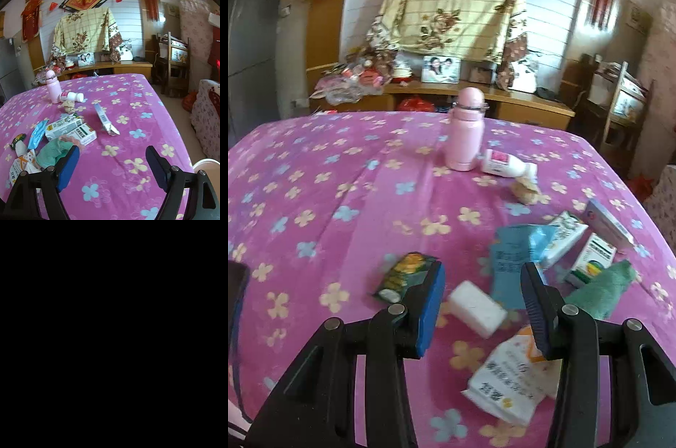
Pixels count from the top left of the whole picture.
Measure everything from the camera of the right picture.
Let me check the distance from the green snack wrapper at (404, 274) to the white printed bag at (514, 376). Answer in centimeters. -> 16.6
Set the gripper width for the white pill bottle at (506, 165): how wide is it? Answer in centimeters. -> 4.8
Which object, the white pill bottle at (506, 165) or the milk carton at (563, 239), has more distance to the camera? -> white pill bottle
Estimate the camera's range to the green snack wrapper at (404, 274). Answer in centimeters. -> 24.1
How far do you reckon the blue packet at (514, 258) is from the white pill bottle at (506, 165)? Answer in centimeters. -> 22.2
